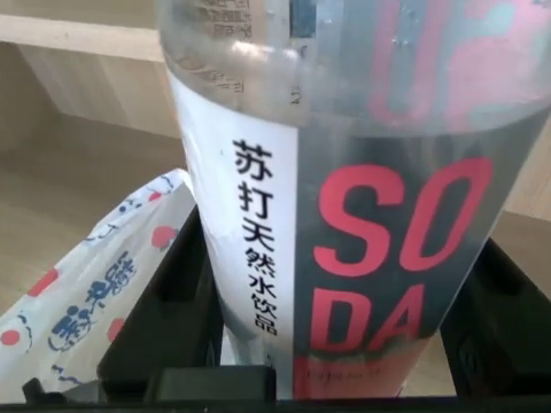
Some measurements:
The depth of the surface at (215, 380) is 6.5 centimeters.
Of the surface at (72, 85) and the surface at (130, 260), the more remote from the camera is the surface at (72, 85).
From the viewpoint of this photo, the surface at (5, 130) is 64.4 centimeters away.
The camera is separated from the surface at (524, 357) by 6.6 centimeters.
